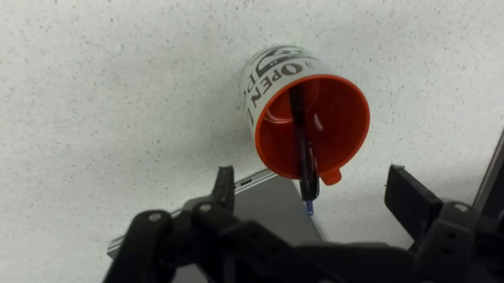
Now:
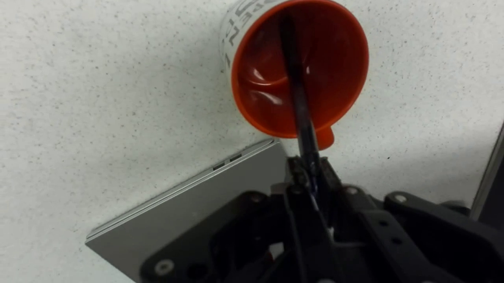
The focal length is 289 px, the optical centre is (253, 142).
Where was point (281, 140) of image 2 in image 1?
hidden
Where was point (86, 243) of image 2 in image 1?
[107, 253]
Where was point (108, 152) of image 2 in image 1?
[133, 173]
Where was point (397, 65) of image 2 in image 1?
[395, 106]
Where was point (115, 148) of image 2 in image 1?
[140, 170]
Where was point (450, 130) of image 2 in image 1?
[442, 163]
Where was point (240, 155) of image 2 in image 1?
[250, 180]
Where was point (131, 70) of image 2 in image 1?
[159, 105]
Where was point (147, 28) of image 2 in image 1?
[175, 71]
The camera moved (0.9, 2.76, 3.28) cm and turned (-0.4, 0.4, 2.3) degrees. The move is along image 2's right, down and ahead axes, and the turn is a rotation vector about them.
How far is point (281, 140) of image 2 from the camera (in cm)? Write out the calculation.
In image 1: hidden, so can't triangulate
Depth ≈ 30.3 cm
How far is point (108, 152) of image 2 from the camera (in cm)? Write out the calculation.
In image 1: (133, 173)
Lens distortion: small
Without the rotation = (133, 173) rotated by (0.4, -0.4, -2.3) degrees = (132, 176)
Shift in x = 132 − 108 = 24 px
Pixels from centre = 132 − 253 = -121 px
Depth = (focal length × move right − pixels from centre × move ahead) / shift = (289 × 0.9 − (-121) × 3.28) / 24 = (260.1 − (-396.88)) / 24 = 656.98 / 24 = 27.4 cm
